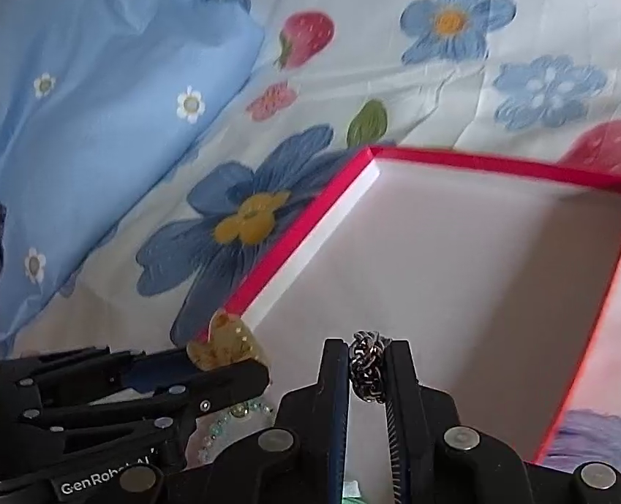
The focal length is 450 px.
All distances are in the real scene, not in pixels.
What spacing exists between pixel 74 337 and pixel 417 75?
18.68 inches

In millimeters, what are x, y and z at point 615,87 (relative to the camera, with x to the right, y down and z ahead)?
(270, -148, 316)

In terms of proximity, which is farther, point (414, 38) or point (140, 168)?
point (140, 168)

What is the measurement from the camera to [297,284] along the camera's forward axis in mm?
322

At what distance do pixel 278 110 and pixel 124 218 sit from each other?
0.256m

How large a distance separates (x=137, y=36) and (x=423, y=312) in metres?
0.702

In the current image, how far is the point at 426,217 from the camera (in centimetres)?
30.5

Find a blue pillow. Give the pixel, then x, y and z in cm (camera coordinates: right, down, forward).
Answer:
(60, 79), at (-44.5, -29.2, 65.9)

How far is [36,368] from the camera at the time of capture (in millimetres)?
189

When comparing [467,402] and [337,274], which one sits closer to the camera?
[467,402]

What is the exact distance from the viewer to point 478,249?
0.266 meters

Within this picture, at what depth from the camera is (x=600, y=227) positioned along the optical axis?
0.225 meters

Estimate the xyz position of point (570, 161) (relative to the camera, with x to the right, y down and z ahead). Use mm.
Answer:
(203, -71, 306)

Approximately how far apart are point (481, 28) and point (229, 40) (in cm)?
39.2

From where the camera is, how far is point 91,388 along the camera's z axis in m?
0.199

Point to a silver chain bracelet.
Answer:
[369, 365]

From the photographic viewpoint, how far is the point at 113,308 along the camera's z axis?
44.0 centimetres

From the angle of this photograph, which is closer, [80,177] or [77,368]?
[77,368]

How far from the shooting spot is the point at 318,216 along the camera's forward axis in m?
0.334
